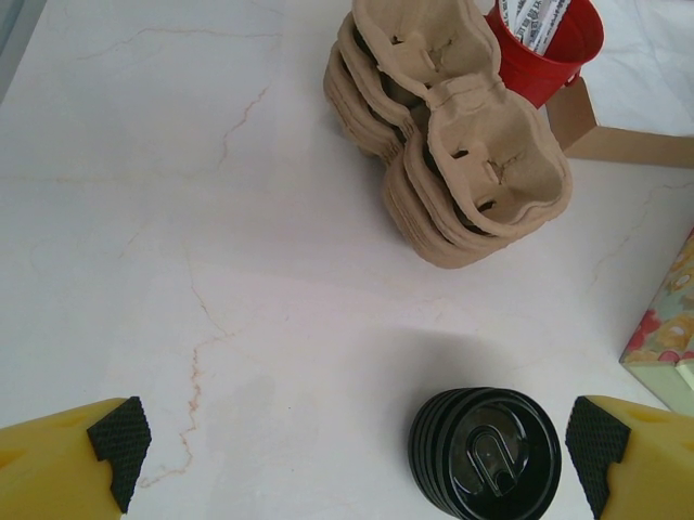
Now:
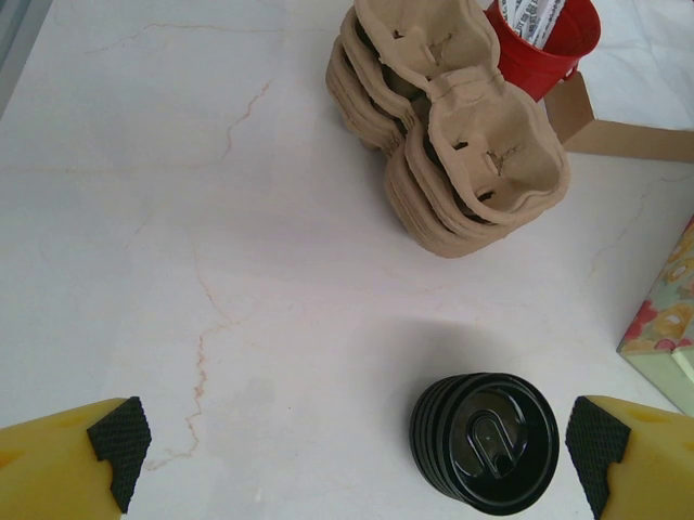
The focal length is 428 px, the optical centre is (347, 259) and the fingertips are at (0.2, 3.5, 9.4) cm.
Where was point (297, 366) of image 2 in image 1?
[294, 377]
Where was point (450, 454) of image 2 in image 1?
[450, 470]
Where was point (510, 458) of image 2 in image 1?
[511, 475]
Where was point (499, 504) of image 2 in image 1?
out of view
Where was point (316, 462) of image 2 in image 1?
[312, 476]
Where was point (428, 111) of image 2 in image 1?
[428, 119]
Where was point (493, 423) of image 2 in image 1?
[494, 439]
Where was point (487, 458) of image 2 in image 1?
[487, 475]
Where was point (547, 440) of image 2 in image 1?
[548, 457]
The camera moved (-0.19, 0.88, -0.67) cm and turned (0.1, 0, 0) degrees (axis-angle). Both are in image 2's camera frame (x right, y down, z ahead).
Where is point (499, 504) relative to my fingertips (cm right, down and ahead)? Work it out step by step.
Match in image 1: out of view, so can't triangulate
Depth: about 27.6 cm
Right of the camera: about 9.9 cm
Down from the camera: about 16.0 cm
From the fingertips = (right, down, depth) - fingertips = (9.9, 16.0, 27.6) - (0.2, 3.5, 9.4) = (9.7, 12.5, 18.2) cm
Is that point where the fingertips would close? no
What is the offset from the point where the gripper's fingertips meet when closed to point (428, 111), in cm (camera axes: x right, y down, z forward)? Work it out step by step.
Match in image 1: (428, 119)
Lens distortion: small
With the camera's turn undone = (428, 119) rotated by (-0.1, 0, 0) degrees = (428, 120)
Parallax in y = 120 - 111 = 9 px, too small to triangulate
Depth: about 30.8 cm
Right of the camera = (x - centre x) * depth / focal length = (428 - 347) * 30.8 / 428 = 5.8 cm
Down from the camera = (y - centre y) * depth / focal length = (111 - 259) * 30.8 / 428 = -10.7 cm
From the fingertips = (right, down, depth) - fingertips = (5.8, -10.7, 30.8) - (0.2, 3.5, 9.4) = (5.6, -14.2, 21.4) cm
Is that point where the fingertips would close? no
